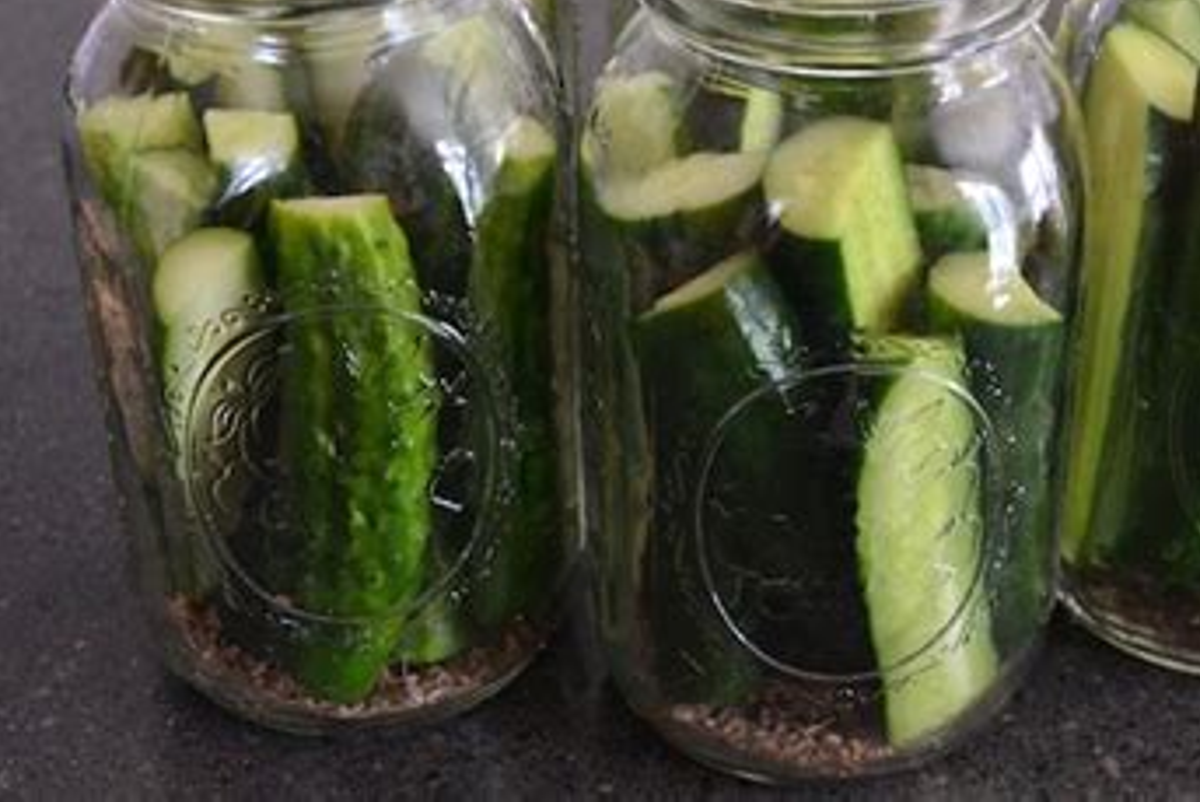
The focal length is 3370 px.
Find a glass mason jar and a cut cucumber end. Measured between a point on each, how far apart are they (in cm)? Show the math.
Glass mason jar: at (827, 295), depth: about 61.4 cm
Cut cucumber end: at (988, 292), depth: about 62.5 cm
Offset across the image: about 3.0 cm
Depth offset = 62.5 - 61.4 = 1.1 cm
Straight-line distance = sqrt(offset across the image^2 + depth offset^2) = sqrt(3.0^2 + 1.1^2) = 3.2 cm
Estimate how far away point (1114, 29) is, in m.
0.666
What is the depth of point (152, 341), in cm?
63.8
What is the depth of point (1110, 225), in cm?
66.4
